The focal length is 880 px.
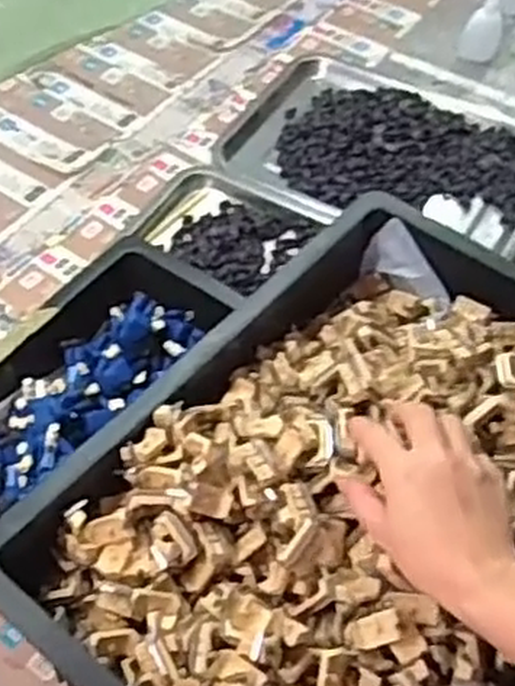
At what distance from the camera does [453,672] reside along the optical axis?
506mm

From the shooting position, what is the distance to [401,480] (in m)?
0.50

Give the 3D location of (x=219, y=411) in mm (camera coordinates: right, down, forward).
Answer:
(-27, 48, 608)

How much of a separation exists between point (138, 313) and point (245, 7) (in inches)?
27.41

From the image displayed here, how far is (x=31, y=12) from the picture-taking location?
4.056 ft

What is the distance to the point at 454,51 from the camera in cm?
126.0

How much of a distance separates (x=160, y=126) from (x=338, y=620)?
732 millimetres

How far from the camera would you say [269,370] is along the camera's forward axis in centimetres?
64.6

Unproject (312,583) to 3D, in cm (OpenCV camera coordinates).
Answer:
(3.3, 14.8, 53.7)

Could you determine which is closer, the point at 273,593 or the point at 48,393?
the point at 273,593

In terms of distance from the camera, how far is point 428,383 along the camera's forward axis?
0.61 metres

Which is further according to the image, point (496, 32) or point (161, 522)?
point (496, 32)

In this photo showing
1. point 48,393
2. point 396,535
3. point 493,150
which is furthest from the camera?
point 493,150

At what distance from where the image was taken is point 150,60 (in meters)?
1.19

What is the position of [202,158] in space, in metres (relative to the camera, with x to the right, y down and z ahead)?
(-0.068, -0.218, 1.060)

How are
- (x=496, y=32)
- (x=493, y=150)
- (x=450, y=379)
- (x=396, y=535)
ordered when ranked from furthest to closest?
(x=496, y=32)
(x=493, y=150)
(x=450, y=379)
(x=396, y=535)

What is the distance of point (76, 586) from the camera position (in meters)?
0.55

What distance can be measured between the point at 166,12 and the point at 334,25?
23.8 cm

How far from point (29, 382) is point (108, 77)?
54.9 centimetres

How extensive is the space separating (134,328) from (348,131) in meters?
0.46

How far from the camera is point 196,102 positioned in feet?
3.74

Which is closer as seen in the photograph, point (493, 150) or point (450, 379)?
point (450, 379)

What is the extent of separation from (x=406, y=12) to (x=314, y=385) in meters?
0.88
